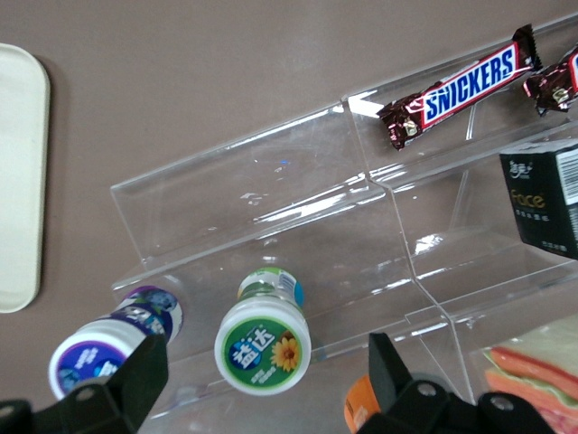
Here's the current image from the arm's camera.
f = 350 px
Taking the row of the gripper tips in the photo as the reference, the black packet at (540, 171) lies above it.
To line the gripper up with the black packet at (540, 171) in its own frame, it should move 6.5 in right and 2.9 in up.
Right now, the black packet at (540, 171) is 7.7 in from the gripper tips.
